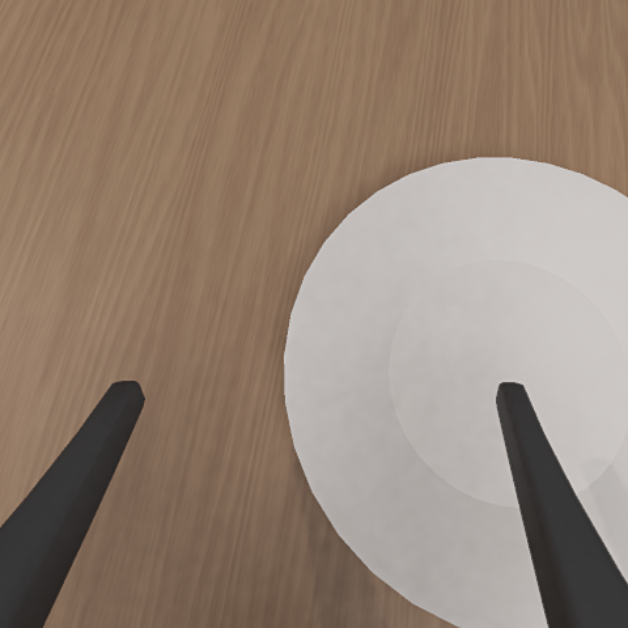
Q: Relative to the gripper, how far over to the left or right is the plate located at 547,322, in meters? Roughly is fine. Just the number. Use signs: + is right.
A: 0.08
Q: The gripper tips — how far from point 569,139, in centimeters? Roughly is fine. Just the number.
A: 17
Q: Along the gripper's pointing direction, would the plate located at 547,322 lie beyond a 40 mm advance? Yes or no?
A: Yes.
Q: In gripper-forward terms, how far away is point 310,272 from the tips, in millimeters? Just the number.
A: 57
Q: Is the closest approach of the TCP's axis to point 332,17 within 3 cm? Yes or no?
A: No.
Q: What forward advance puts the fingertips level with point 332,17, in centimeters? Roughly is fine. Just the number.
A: 18
